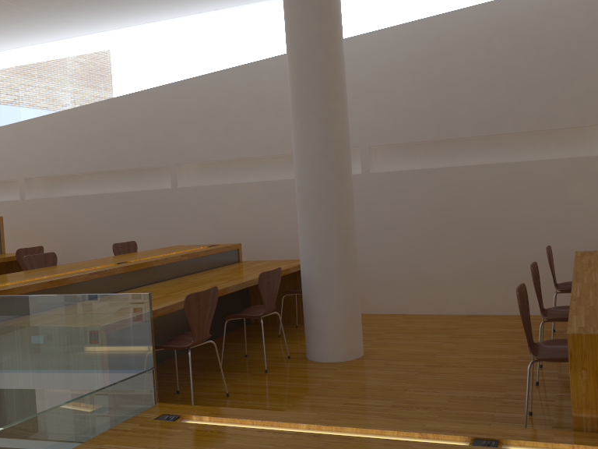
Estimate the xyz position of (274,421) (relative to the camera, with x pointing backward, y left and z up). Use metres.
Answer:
(-3.04, 0.11, -0.86)

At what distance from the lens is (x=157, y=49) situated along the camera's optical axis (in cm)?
772

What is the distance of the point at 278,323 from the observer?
21.8 feet

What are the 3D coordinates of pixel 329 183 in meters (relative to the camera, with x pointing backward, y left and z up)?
(-4.94, -0.22, 0.29)

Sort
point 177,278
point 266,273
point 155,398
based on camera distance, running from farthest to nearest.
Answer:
1. point 177,278
2. point 266,273
3. point 155,398

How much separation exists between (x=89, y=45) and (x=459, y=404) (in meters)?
6.22

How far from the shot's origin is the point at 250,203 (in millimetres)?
7263

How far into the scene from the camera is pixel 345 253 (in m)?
4.98

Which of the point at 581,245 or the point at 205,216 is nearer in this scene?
the point at 581,245

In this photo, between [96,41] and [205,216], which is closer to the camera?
[205,216]

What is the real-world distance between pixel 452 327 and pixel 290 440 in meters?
3.42

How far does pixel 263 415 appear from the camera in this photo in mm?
3128

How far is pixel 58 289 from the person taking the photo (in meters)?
4.38

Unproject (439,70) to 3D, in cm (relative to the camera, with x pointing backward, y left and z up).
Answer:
(-644, -131, 144)

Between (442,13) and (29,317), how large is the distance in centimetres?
460

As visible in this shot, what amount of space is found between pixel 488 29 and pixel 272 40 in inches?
86.8

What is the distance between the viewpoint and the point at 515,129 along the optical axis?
6220 mm

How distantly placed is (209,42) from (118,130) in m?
1.47

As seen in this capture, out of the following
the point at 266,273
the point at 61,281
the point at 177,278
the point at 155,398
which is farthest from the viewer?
the point at 177,278

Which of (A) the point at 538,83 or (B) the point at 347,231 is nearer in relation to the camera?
(B) the point at 347,231

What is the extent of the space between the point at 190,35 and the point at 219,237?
2254mm

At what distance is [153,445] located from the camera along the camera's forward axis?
2831mm

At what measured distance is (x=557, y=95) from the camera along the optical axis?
19.9ft
